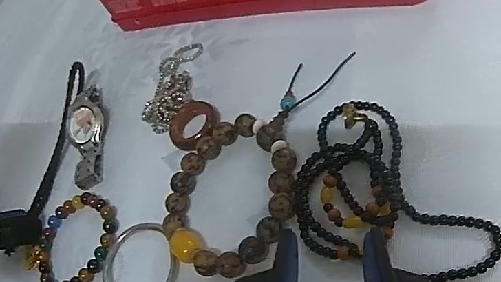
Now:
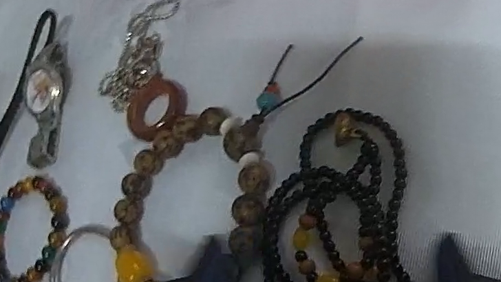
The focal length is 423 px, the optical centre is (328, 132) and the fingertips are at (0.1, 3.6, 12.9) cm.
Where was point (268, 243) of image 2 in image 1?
[300, 204]
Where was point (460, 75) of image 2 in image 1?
[435, 68]
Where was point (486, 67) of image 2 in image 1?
[454, 60]
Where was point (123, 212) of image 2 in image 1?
[173, 202]
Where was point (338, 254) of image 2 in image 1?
[356, 203]
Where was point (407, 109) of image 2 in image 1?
[396, 97]
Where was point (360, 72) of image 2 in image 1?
[357, 75]
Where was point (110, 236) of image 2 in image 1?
[162, 226]
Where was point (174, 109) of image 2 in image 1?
[210, 122]
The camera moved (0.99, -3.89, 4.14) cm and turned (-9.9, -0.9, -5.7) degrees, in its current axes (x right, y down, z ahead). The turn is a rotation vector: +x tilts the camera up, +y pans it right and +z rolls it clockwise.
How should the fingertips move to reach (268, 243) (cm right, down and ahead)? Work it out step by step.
Same point in image 1: (300, 204)
Lens distortion: small
Corrected for the turn = (300, 204) rotated by (9.9, 0.9, 5.7) degrees = (304, 128)
Disparity in y = 128 - 243 = -115 px
Pixels from centre = 128 - 132 = -4 px
Depth = (focal length * move down - pixels from centre * move ahead) / disparity = (423 * (-3.89) - (-4) * 4.14) / (-115) = (-1645.47 - (-16.56)) / (-115) = -1628.91 / (-115) = 14.2 cm
Right of the camera = (x - centre x) * depth / focal length = (268 - 328) * 14.2 / 423 = -2.0 cm
Down from the camera = (y - centre y) * depth / focal length = (243 - 132) * 14.2 / 423 = 3.7 cm
From the fingertips = (right, down, depth) - fingertips = (-2.0, 3.7, 14.2) - (0.1, 3.6, 12.9) = (-2.1, 0.1, 1.3) cm
Between the fingers? maybe
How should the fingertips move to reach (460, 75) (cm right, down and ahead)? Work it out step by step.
Same point in image 1: (435, 68)
Lens distortion: small
Corrected for the turn = (435, 68) rotated by (9.9, 0.9, 5.7) degrees = (456, 2)
Disparity in y = 2 - 75 = -73 px
Pixels from centre = 2 - 132 = -130 px
Depth = (focal length * move down - pixels from centre * move ahead) / disparity = (423 * (-3.89) - (-130) * 4.14) / (-73) = (-1645.47 - (-538.2)) / (-73) = -1107.27 / (-73) = 15.2 cm
Right of the camera ≈ 5.0 cm
Down from the camera ≈ -2.1 cm
From the fingertips = (right, down, depth) - fingertips = (5.0, -2.1, 15.2) - (0.1, 3.6, 12.9) = (4.9, -5.7, 2.3) cm
Between the fingers? no
